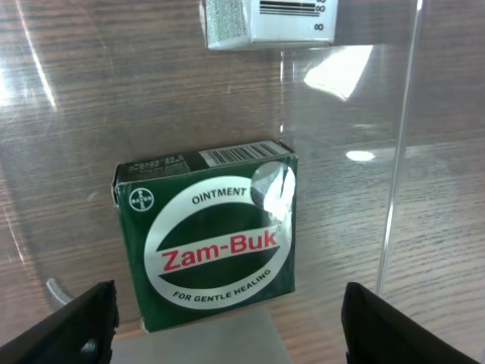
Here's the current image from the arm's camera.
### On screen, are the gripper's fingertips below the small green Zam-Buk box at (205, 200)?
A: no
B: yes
B

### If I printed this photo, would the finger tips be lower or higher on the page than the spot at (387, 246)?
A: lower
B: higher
A

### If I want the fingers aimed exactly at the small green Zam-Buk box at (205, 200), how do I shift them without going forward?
0.008 metres to the left, 0.018 metres up

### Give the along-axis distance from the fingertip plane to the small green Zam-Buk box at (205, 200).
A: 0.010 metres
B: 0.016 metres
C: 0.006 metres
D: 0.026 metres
D

